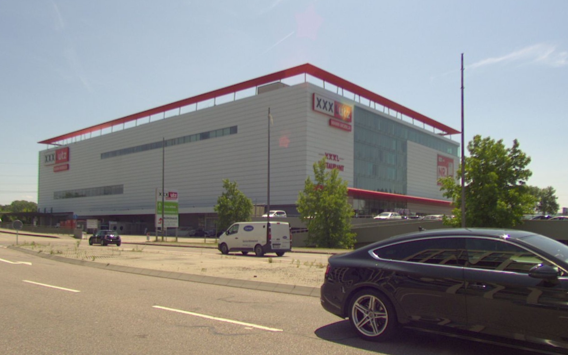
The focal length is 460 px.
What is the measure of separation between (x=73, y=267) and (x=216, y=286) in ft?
27.1

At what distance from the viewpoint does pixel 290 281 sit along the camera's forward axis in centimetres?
1050

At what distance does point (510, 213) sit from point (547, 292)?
27178mm

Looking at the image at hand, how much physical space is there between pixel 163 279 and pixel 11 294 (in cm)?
409

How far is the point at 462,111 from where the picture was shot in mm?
27763

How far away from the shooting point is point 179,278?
12.2m

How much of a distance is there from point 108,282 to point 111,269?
11.5 feet

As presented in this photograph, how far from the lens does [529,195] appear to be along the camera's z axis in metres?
30.3

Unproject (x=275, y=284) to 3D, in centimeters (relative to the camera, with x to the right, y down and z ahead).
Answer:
(-20, 233, 1012)

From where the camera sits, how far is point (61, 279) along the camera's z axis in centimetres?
1237

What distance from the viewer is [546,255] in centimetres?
469

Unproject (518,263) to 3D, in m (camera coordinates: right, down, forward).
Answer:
(2.89, 1.04, 5.76)

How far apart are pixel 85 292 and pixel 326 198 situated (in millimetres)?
29419

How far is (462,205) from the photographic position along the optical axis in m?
27.2

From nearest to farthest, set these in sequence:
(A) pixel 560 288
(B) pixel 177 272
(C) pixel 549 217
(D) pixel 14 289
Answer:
1. (A) pixel 560 288
2. (D) pixel 14 289
3. (B) pixel 177 272
4. (C) pixel 549 217

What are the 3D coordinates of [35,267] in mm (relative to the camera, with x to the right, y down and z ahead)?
(-9039, 3172, 16133)

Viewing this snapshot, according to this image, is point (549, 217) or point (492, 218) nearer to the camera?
point (492, 218)

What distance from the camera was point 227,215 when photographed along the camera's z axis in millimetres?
48215

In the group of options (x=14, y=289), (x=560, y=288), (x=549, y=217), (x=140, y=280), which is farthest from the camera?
(x=549, y=217)

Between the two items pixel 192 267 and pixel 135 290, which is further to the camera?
pixel 192 267

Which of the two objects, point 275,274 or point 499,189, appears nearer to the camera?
point 275,274

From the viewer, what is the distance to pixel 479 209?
104 ft

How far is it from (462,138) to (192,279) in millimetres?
20804
